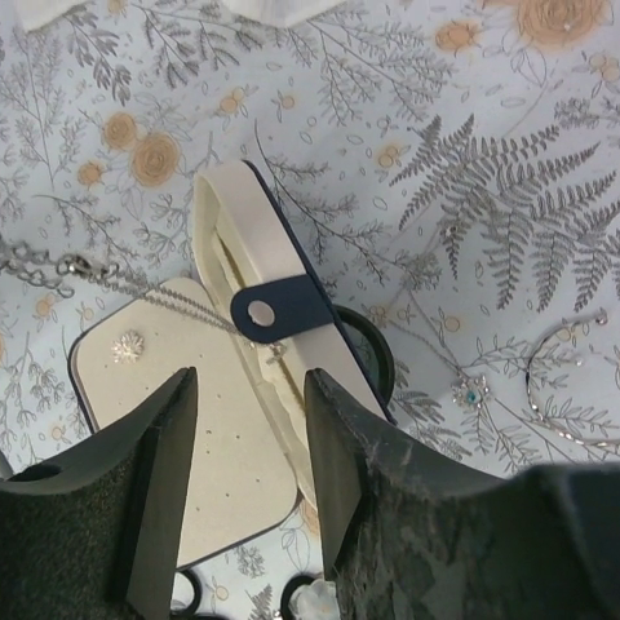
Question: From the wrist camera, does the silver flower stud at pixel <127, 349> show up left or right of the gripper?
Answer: left

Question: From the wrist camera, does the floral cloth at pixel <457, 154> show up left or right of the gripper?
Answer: right

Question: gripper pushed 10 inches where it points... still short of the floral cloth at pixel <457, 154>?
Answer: no

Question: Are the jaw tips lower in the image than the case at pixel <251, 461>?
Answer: no

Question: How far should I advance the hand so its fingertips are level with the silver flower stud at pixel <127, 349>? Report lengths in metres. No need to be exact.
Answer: 0.10 metres

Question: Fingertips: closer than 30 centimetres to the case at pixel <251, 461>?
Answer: yes

